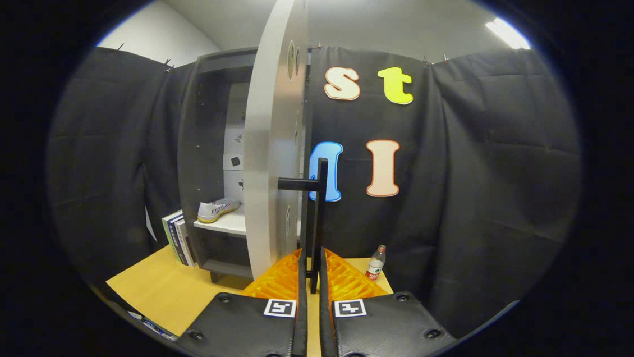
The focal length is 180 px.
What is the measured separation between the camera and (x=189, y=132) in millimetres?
424

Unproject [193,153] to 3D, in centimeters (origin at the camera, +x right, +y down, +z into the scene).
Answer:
(-37.8, -8.8, 47.0)

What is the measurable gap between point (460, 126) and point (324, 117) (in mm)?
649

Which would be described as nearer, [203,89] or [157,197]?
[203,89]

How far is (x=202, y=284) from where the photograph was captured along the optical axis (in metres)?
0.488

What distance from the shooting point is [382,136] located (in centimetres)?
79.6

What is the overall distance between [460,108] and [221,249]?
49.28 inches

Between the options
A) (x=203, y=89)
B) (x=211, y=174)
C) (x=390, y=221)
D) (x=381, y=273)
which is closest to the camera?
(x=203, y=89)

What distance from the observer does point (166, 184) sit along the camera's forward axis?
0.794m

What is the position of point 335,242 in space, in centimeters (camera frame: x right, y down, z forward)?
(9.4, 36.3, 86.3)

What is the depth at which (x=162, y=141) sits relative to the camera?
2.487 feet

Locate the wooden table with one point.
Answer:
[159,291]

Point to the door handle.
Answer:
(317,221)

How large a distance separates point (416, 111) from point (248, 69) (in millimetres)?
772

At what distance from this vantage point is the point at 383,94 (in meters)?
0.773

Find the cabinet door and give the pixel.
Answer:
(269, 153)

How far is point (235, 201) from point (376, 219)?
647 mm

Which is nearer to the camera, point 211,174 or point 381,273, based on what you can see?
point 211,174

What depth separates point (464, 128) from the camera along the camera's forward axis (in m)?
0.596

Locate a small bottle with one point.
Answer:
(376,262)

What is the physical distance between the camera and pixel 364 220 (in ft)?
2.770

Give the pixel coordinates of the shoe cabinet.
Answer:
(207, 137)

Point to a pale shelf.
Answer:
[229, 223]
